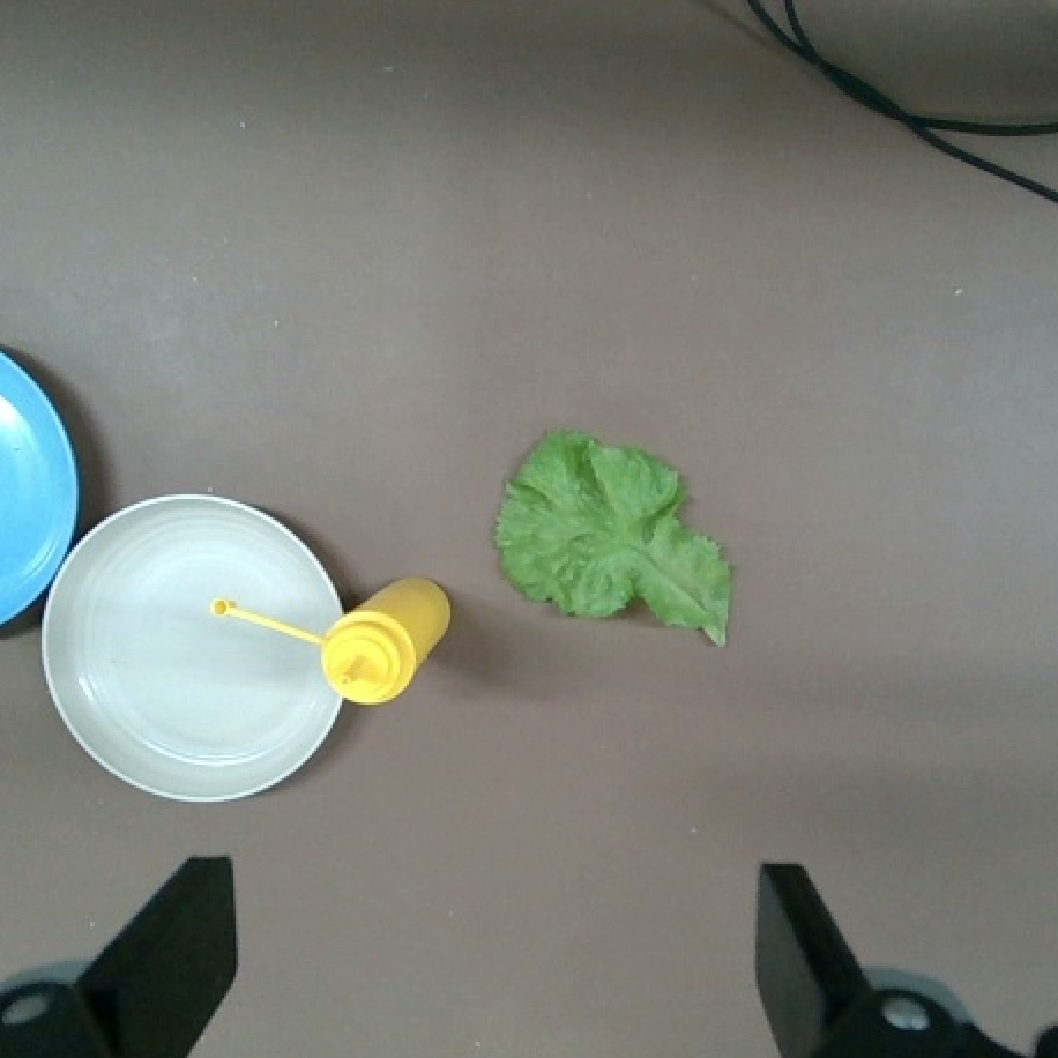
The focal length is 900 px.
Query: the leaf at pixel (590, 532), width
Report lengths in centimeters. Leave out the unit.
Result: 14.1
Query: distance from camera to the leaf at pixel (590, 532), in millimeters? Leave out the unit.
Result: 563
